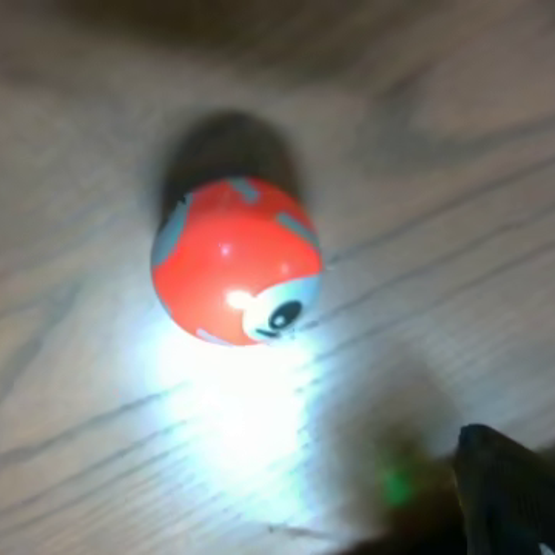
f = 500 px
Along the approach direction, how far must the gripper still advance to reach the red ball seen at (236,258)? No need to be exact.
3 in.
